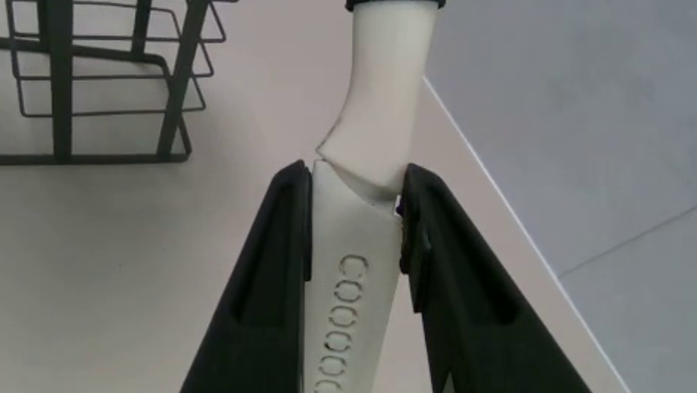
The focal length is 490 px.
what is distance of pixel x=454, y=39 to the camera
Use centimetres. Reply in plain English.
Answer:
The depth of pixel x=454, y=39 is 65.7 centimetres.
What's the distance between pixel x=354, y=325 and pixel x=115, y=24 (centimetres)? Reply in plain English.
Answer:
The real-world distance between pixel x=354, y=325 and pixel x=115, y=24 is approximately 41.8 centimetres.
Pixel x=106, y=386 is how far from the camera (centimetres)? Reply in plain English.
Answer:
From where the picture was taken, pixel x=106, y=386 is about 28.7 centimetres away.
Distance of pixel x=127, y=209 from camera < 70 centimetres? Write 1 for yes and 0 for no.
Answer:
1
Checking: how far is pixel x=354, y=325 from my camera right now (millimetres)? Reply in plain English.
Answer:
From the viewpoint of this photo, pixel x=354, y=325 is 130 millimetres away.
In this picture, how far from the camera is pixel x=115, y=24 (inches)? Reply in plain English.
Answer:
Pixel x=115, y=24 is at a depth of 17.0 inches.
